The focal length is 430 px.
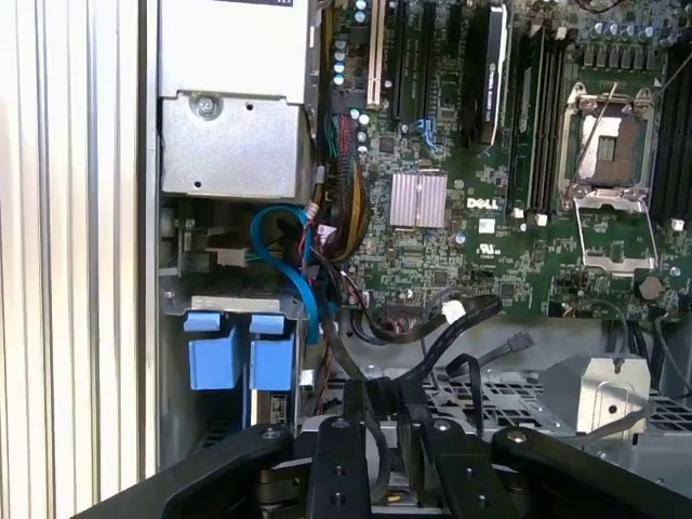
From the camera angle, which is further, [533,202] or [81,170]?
[533,202]

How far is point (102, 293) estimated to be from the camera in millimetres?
195

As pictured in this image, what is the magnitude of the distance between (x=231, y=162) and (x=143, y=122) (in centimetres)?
4.2

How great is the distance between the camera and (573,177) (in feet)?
1.123

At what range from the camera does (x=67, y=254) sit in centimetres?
19.1

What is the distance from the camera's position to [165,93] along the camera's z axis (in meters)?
0.191

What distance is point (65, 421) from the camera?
20.0 centimetres

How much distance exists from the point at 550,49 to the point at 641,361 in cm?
23.7

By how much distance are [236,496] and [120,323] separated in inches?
5.13

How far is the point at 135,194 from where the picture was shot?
191 mm

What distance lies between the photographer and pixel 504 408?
0.321m

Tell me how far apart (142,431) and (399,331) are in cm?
20.4

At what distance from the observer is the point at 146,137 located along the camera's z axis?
0.191 metres

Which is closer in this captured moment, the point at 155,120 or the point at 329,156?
the point at 155,120

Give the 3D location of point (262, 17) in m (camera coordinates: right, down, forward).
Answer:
(-0.038, -0.110, 0.190)

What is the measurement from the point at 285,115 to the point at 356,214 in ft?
0.289

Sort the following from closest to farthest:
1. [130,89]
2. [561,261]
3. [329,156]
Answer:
[130,89], [329,156], [561,261]

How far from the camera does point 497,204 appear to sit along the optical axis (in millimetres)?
348

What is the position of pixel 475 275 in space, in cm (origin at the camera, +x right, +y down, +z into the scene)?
(10.6, 0.9, 35.5)

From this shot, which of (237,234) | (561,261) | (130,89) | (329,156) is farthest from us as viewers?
(561,261)

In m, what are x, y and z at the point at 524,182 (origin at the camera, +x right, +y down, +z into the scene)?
(0.134, -0.062, 0.320)

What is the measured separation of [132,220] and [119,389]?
8.1 cm

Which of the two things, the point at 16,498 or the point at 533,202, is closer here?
the point at 16,498
